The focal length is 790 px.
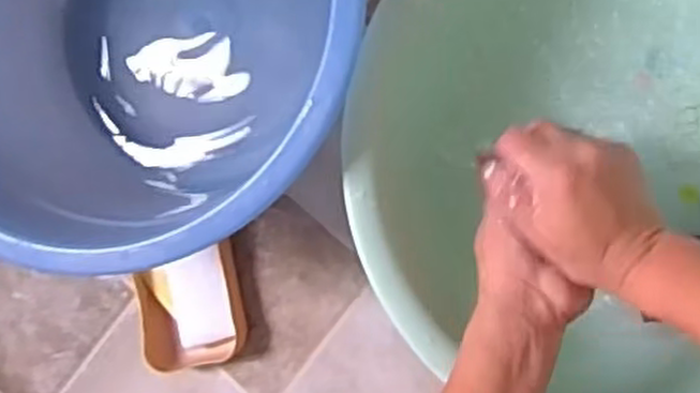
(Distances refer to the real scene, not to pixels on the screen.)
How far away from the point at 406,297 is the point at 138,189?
28.0 centimetres

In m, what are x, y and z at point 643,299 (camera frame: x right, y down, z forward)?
(0.165, 0.058, 0.424)

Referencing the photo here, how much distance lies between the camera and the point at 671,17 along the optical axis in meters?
0.548

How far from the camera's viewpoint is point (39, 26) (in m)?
0.699

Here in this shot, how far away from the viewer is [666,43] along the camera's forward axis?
1.820ft

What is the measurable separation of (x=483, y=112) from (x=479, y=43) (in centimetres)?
5.2

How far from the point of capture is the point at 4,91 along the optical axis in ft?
2.208

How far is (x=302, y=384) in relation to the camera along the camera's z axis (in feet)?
2.244

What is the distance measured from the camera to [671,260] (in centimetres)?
42.0

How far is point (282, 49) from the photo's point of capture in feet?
2.349

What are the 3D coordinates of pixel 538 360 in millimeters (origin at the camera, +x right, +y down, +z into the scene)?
(110, 94, 450)

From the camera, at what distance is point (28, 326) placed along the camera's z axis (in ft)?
2.521

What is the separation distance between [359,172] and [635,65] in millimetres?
226

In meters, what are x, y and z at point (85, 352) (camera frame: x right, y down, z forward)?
(-0.221, 0.132, 0.760)

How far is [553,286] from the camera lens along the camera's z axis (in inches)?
18.09

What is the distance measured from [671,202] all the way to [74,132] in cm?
49.0
